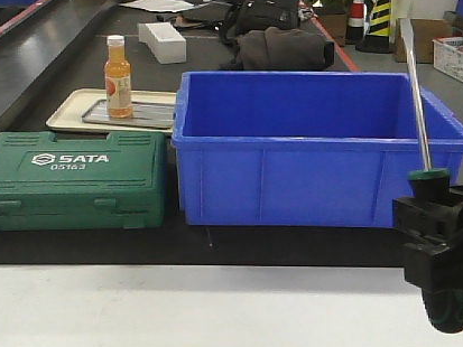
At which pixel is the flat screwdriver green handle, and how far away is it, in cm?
(445, 311), 36.0 cm
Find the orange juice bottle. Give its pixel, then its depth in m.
(117, 71), 1.330 m
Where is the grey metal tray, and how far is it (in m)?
(151, 114), 1.394 m
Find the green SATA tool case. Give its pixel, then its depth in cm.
(28, 180), 96.0 cm
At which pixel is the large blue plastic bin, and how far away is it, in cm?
(262, 149), 86.9 cm
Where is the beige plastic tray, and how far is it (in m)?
(67, 110), 1.412 m
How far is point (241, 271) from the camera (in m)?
0.915
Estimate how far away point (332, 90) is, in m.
1.165
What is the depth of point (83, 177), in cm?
96.8
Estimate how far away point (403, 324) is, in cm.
80.4
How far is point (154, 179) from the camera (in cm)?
96.2
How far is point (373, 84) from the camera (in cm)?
115.7
